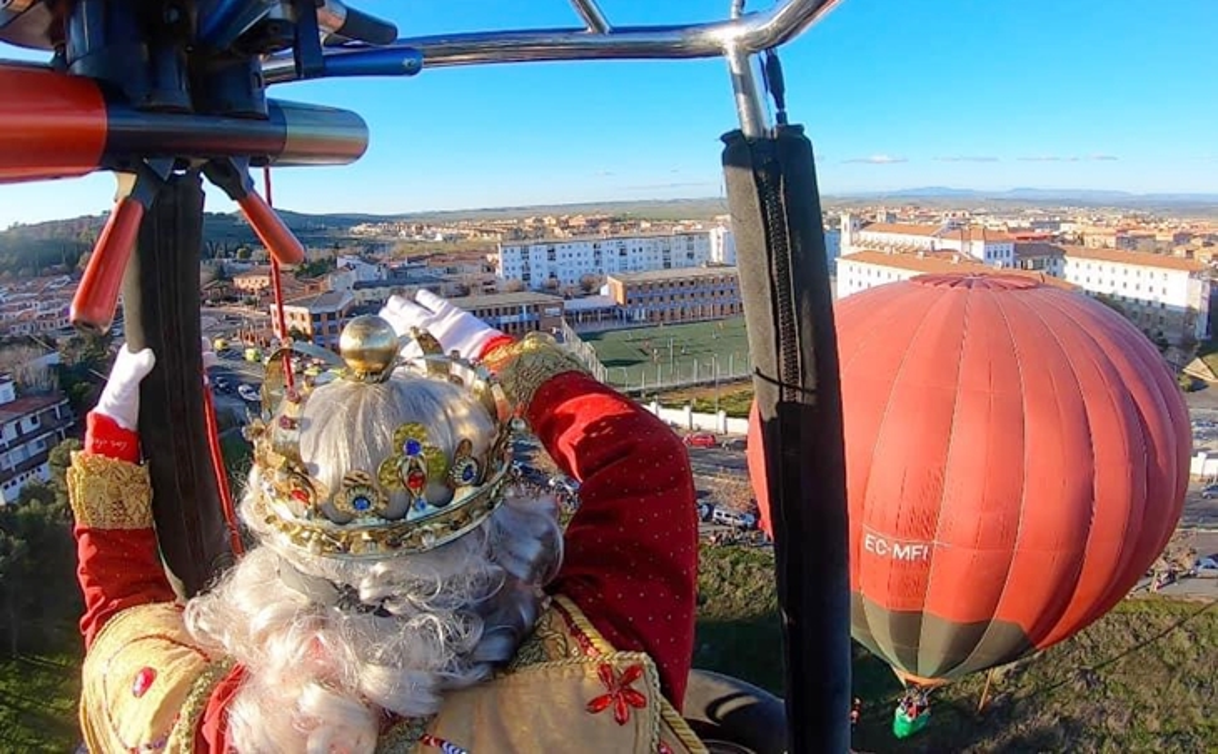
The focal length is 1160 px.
Determine whether the spot at (561, 623) is positioned at a distance of less than 230 cm from the camera. Reply YES or NO. -> YES
Quick one: depth of the white glove at (439, 324)? (Unit: centimetres) Just the number. -> 141.6
What's the camera's distance to the golden crown? (Unit: centimetres) Just the number. -> 98.6
Depth of the red velvet robe from the viewer? (Unit: centimetres) Just the number. -> 109.4
Which is closer to the camera if you compare the spot at (202, 501) and the spot at (224, 102)? -> spot at (224, 102)
Estimate how far from the lens the spot at (516, 549) is. (Unit: centimetres) Just the number. -> 107.4
